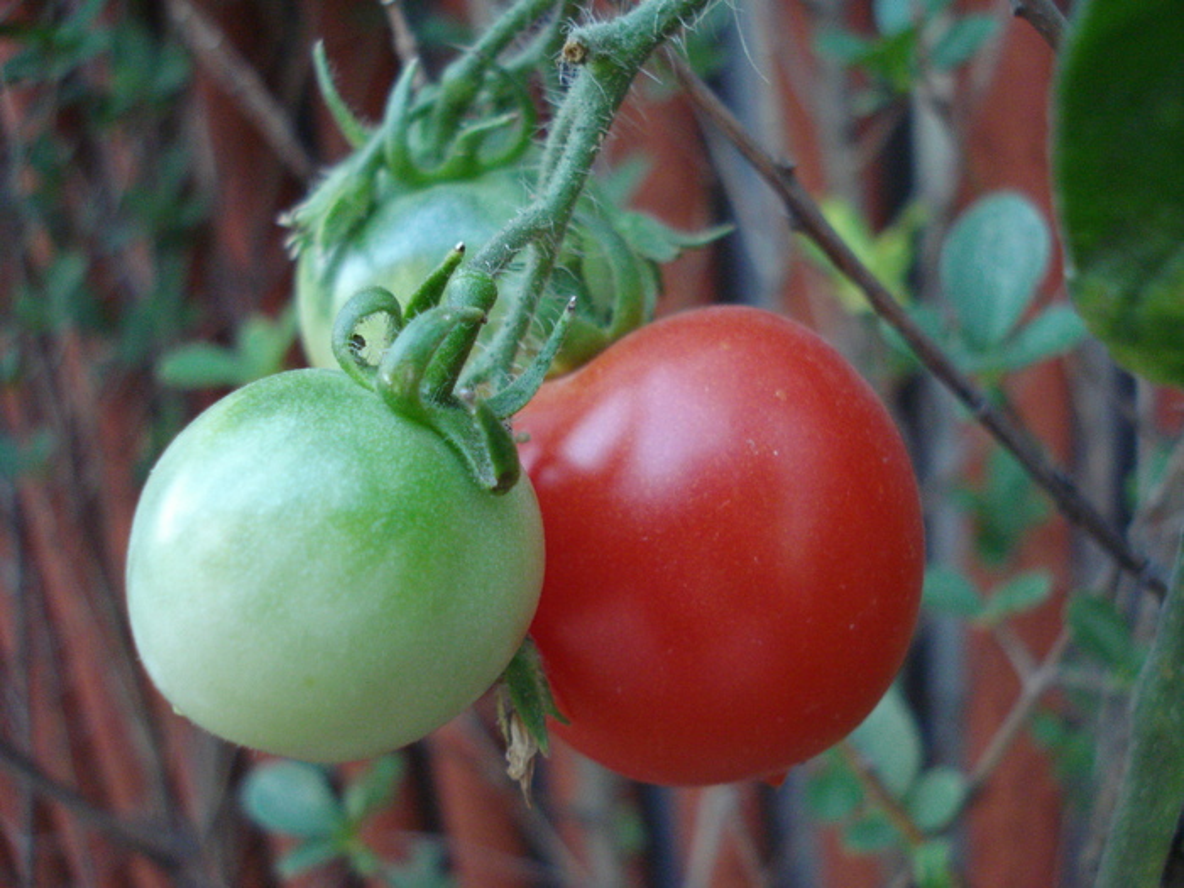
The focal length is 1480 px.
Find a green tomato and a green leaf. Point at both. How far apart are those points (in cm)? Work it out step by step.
Green tomato: at (327, 572), depth ≈ 9.8 cm
Green leaf: at (993, 266), depth ≈ 16.1 cm
Offset across the image ≈ 6.7 cm
Depth offset = 16.1 − 9.8 = 6.3 cm
Total distance = √(offset across the image² + depth offset²) = √(6.7² + 6.3²) = 9.2 cm
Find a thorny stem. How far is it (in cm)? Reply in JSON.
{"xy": [920, 342], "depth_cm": 13.4}
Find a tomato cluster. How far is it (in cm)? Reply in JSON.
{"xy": [608, 535], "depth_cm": 11.5}
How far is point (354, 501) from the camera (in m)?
0.10
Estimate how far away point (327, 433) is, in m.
0.10
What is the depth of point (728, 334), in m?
0.12
